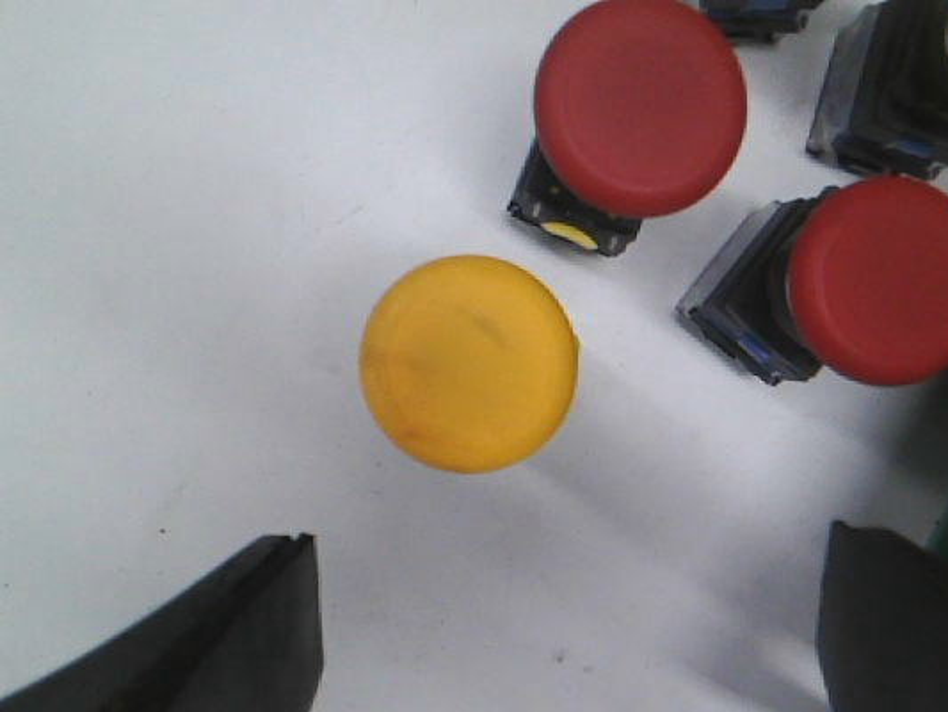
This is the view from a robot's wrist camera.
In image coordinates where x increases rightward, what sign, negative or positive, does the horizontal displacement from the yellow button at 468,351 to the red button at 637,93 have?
positive

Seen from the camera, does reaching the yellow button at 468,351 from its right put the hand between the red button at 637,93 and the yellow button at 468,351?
yes

